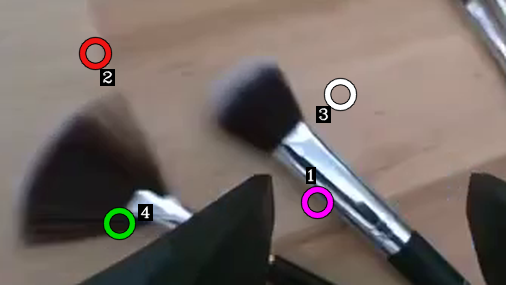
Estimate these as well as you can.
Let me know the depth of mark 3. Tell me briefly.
From where the picture was taken, mark 3 is about 15.4 cm away.

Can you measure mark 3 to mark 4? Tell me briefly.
The vector from mark 3 to mark 4 has a length of 7.5 cm.

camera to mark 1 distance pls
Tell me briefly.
Mark 1 is at a depth of 14.8 cm.

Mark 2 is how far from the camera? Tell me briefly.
Mark 2 sits 14.6 cm from the camera.

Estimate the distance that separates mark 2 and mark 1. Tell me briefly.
Straight-line distance, mark 2 to mark 1: 7.7 cm.

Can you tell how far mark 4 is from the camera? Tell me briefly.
Looking through the camera, mark 4 is about 14.1 cm away.

